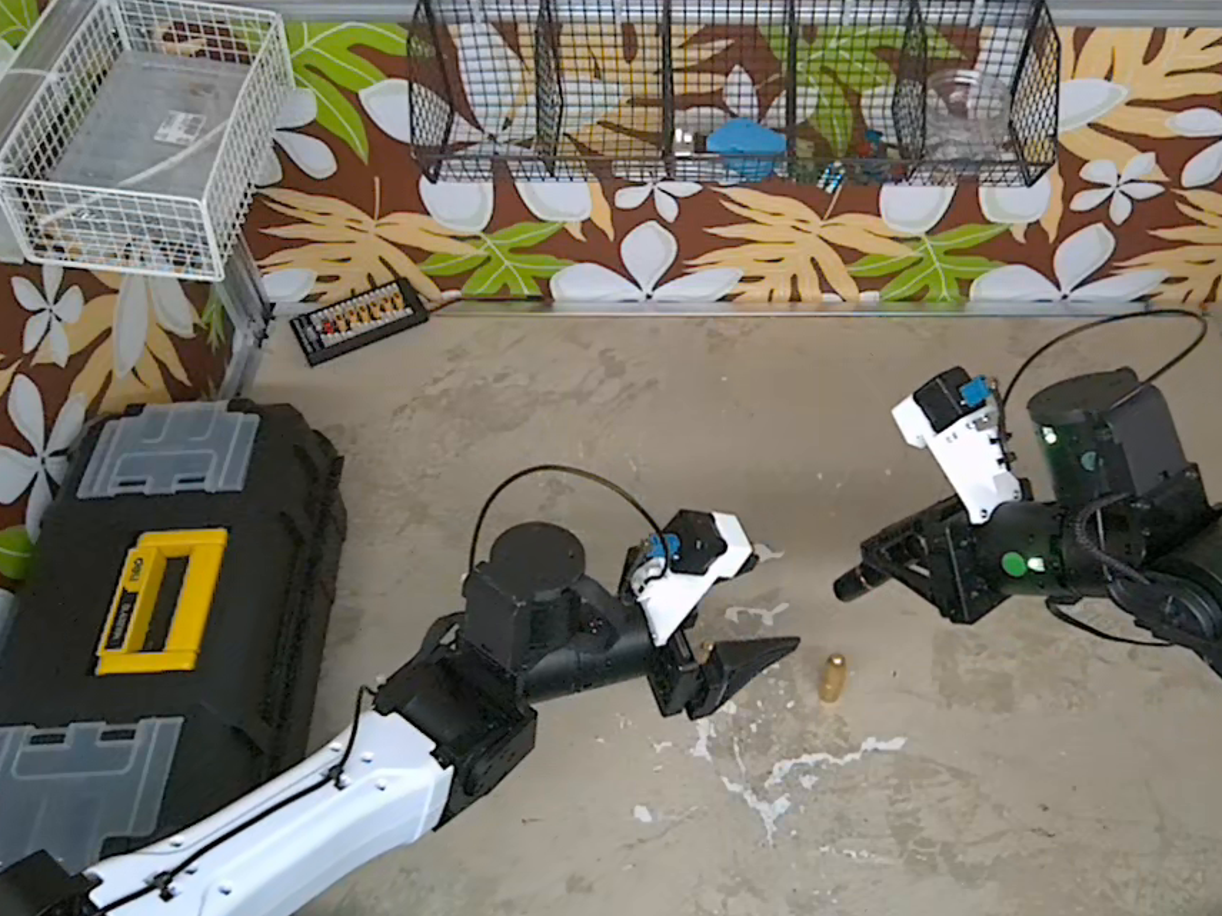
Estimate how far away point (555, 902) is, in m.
0.828
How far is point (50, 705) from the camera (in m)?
0.744
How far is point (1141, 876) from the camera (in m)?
0.839
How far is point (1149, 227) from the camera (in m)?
1.184
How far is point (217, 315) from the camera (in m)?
1.206
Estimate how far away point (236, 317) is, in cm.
124.0
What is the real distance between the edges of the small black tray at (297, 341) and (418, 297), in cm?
14.2
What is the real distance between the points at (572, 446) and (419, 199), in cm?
32.6
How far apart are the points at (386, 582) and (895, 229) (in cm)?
66.4
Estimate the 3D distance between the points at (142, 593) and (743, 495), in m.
0.551
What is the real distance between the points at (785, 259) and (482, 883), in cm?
72.7
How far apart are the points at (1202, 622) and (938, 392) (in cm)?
20.2
